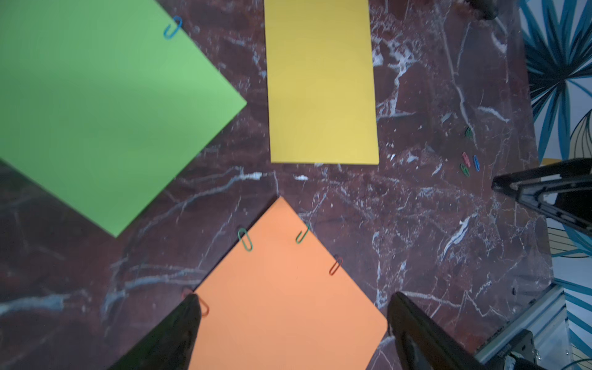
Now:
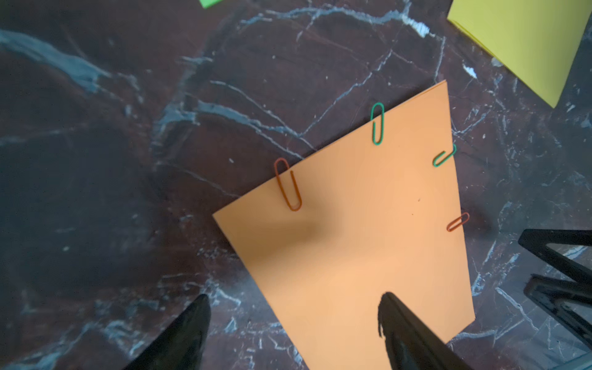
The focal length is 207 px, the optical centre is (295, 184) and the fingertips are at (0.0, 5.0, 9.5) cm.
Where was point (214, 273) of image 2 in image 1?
out of view
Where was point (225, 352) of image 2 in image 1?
out of view
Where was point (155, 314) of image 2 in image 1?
out of view
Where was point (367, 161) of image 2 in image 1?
[247, 263]
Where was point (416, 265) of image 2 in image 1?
[316, 309]
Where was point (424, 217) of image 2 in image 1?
[307, 276]
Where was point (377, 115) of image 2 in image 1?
[243, 235]
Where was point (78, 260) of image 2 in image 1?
out of view
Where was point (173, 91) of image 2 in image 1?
[108, 285]
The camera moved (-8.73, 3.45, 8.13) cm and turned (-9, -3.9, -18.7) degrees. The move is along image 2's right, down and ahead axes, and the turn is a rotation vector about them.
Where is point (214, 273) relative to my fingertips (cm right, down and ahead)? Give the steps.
Match in image 1: out of view, so can't triangulate
Depth by eye ≈ 10.5 cm
Right of the camera ≈ -4.1 cm
Down from the camera ≈ 4.3 cm
Offset = (right, down, depth) − fingertips = (-4.1, 4.3, 10.5) − (0.0, 5.0, 9.5) = (-4.1, -0.7, 1.0) cm
Between the fingers? maybe
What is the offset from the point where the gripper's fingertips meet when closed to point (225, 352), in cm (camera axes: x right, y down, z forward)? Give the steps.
Match in image 1: out of view, so can't triangulate
Depth by eye ≈ 11.6 cm
Right of the camera ≈ -3.9 cm
Down from the camera ≈ 8.8 cm
Offset = (right, down, depth) − fingertips = (-3.9, 8.8, 11.6) − (0.0, 5.0, 9.5) = (-3.9, 3.8, 2.1) cm
Between the fingers? no
